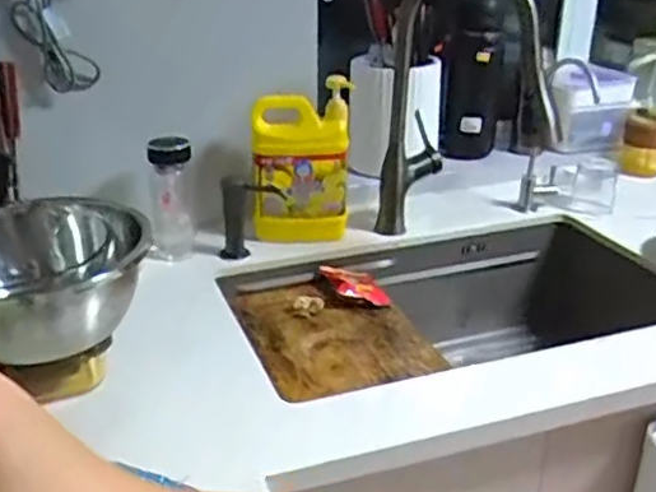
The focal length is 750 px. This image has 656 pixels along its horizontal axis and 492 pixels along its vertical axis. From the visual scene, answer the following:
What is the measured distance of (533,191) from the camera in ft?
4.312

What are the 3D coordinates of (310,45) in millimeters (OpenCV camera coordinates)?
(-28, -313, 1178)

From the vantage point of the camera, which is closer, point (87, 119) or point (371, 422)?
point (371, 422)

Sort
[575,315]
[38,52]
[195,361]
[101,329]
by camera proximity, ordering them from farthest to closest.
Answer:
[575,315] → [38,52] → [195,361] → [101,329]

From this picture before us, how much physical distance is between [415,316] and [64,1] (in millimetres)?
753

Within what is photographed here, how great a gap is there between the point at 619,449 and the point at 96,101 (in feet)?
3.217

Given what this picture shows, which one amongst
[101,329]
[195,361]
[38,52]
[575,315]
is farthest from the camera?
[575,315]

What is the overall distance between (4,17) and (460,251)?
78.4 centimetres

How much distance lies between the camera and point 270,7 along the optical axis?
113.0 centimetres

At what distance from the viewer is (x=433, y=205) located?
1.349 meters

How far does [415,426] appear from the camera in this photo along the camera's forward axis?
0.867m

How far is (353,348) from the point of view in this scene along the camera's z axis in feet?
3.290

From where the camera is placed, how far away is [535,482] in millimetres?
853

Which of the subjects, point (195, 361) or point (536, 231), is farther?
point (536, 231)

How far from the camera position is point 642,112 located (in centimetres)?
149.8

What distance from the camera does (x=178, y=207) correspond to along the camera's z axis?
3.725 ft

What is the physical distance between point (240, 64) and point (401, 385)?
2.041 feet

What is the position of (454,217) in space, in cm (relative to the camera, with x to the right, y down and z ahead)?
(21.8, -5.0, 132.4)

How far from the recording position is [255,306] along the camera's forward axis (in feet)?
3.619

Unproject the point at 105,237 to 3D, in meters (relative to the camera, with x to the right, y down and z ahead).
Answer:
(-0.248, -0.009, 0.823)

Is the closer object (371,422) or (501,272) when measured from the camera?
(371,422)

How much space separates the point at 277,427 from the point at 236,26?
24.95 inches

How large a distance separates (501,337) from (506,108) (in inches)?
22.13
